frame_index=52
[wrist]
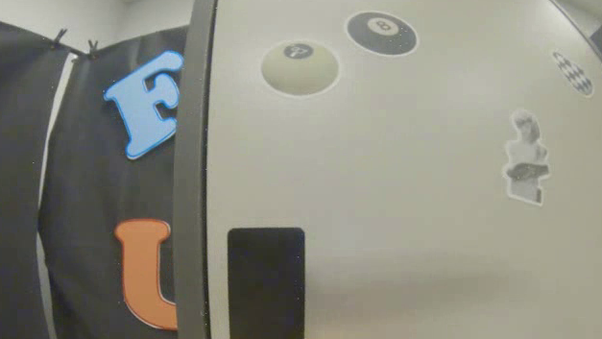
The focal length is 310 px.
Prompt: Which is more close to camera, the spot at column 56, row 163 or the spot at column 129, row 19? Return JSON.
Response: {"value": "spot at column 56, row 163"}

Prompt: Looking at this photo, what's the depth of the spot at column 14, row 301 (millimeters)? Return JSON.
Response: {"value_mm": 553}

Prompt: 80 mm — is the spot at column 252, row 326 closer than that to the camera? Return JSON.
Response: {"value": false}

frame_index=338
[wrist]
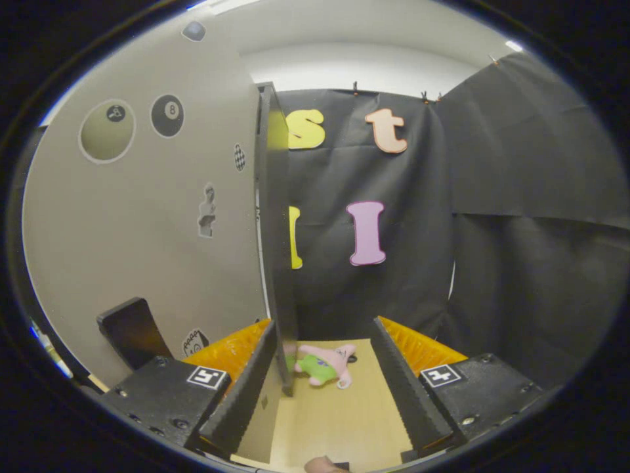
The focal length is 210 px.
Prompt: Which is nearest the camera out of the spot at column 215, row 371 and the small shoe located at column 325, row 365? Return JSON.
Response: {"value": "spot at column 215, row 371"}

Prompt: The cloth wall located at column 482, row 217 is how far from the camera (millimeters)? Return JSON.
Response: {"value_mm": 690}

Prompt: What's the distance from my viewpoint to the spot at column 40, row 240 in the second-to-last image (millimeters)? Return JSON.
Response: {"value_mm": 768}

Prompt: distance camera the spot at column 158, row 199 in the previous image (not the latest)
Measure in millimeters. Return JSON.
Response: {"value_mm": 830}

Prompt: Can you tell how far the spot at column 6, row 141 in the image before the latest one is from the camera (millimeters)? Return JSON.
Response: {"value_mm": 649}

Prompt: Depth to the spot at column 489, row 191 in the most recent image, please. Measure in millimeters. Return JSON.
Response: {"value_mm": 611}

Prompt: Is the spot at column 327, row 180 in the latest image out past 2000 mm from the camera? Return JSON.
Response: {"value": false}

